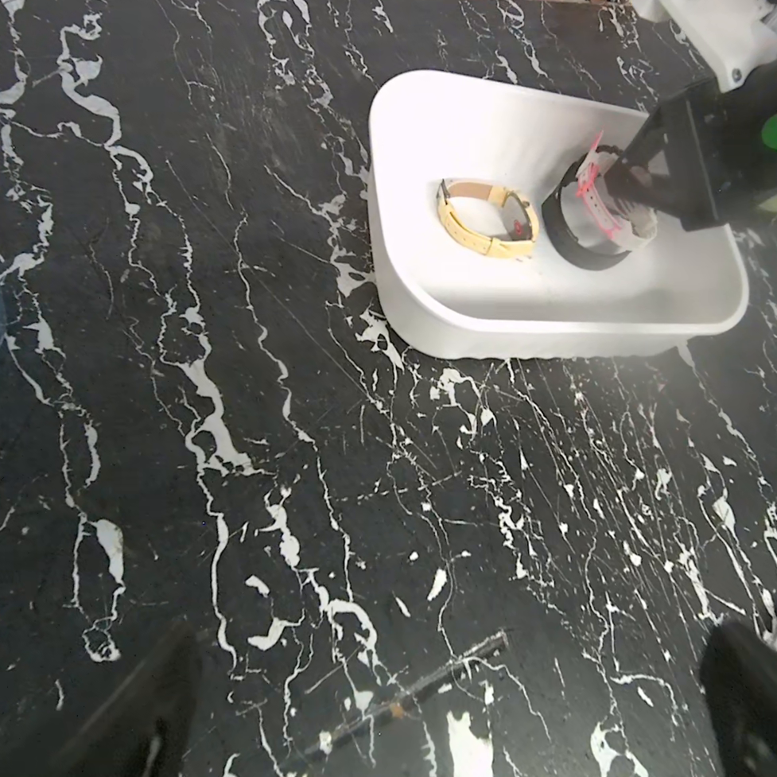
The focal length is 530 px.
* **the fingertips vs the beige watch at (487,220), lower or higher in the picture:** Lower.
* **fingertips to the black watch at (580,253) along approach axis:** 29 cm.
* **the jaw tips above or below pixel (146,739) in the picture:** Above.
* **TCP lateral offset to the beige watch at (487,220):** Right by 2 cm.
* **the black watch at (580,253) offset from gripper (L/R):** Right by 9 cm.
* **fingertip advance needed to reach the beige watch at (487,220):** 30 cm.
